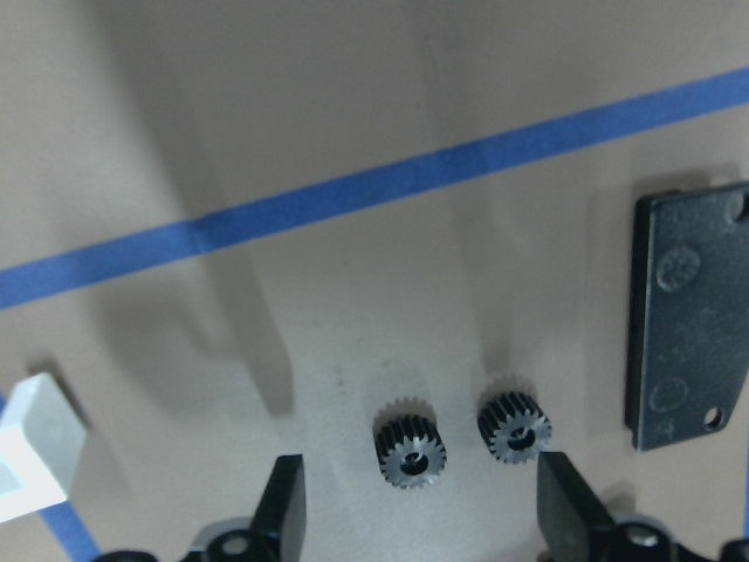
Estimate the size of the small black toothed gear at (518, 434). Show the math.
True size ≈ 2.3 cm
Endpoints: (499, 396), (531, 459)
Size in pixels = sqrt((531 - 499)^2 + (459 - 396)^2) = 71 px
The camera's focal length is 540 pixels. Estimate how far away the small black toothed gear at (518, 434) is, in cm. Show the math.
Depth = focal length * true size / size in pixels = 540 * 2.3 / 71 = 17.5 cm
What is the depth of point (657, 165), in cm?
15.8
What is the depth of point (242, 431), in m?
0.168
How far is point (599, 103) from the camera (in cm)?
14.9
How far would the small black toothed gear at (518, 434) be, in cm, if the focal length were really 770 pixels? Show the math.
Depth = focal length * true size / size in pixels = 770 * 2.3 / 71 = 24.9 cm
